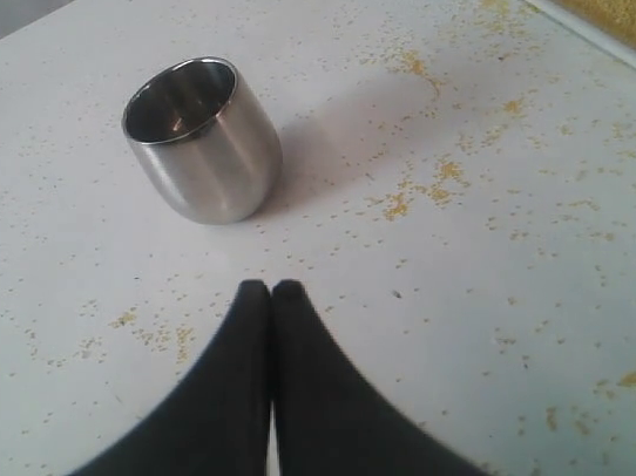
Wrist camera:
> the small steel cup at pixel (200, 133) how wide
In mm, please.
68 millimetres
